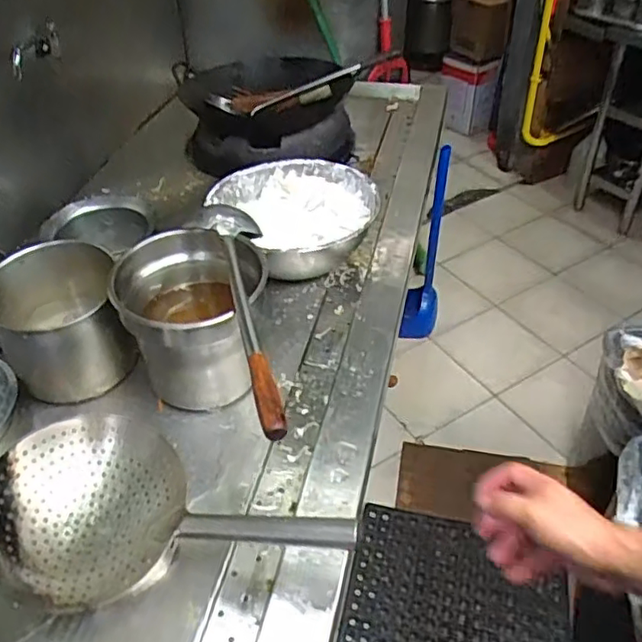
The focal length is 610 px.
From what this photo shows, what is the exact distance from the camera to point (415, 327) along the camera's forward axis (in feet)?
7.003

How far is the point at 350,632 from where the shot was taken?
55.52 inches

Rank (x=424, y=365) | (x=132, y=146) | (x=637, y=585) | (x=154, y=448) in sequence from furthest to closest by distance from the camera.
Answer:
(x=424, y=365)
(x=132, y=146)
(x=154, y=448)
(x=637, y=585)

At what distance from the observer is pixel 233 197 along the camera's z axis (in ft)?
4.261

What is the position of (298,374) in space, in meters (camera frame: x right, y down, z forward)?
(-0.039, 0.089, 1.031)

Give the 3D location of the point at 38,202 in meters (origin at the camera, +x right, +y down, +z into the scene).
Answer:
(-0.779, -0.326, 1.640)

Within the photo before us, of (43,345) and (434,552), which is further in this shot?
(434,552)

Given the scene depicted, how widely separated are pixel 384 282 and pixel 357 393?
0.334m

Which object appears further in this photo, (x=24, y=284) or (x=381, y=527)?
(x=381, y=527)

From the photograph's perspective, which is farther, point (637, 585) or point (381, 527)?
point (381, 527)

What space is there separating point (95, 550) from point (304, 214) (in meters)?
0.784

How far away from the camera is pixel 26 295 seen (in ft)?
3.362

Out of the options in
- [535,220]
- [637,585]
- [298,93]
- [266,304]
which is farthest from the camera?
[535,220]

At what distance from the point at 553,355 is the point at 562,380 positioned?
0.096m

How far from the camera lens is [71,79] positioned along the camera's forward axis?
154.7 centimetres

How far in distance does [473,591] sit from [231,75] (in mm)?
1413

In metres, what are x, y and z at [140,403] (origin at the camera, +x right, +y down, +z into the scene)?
(-0.299, 0.136, 1.004)

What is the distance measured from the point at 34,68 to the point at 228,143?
18.43 inches

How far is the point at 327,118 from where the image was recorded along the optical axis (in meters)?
1.563

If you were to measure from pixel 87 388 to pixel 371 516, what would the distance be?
0.924 metres

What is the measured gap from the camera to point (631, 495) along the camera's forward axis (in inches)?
43.64

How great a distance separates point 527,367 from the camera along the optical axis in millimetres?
2063

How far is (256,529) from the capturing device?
71.5 centimetres
